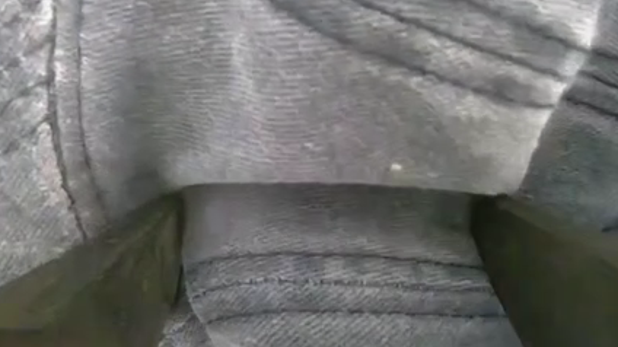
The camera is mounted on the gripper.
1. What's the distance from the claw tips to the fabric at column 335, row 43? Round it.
4 centimeters
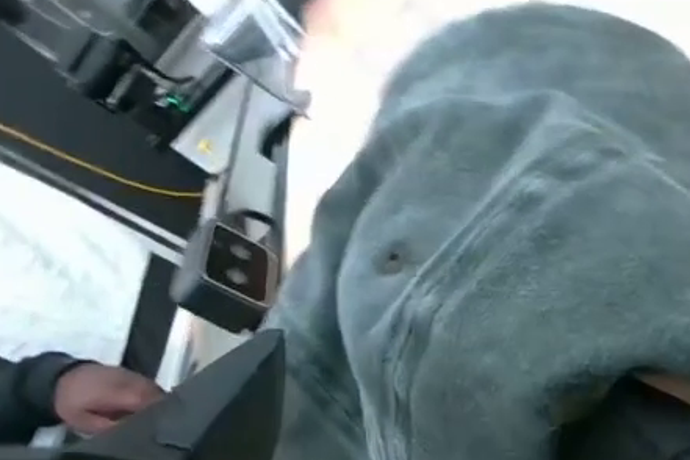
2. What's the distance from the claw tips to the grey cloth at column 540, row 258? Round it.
4 centimeters
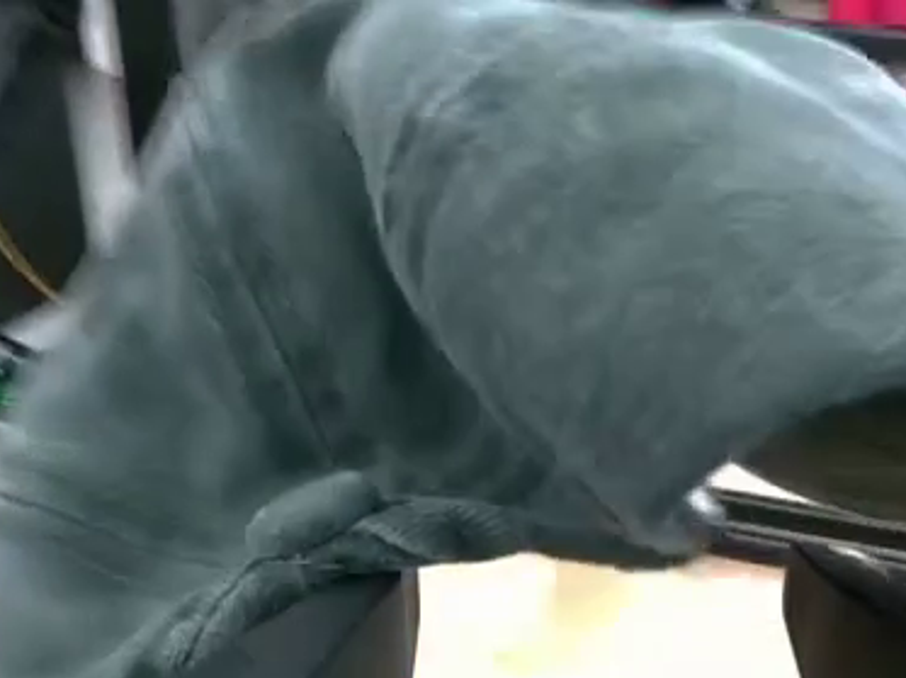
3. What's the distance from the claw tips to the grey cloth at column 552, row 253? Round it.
4 centimeters
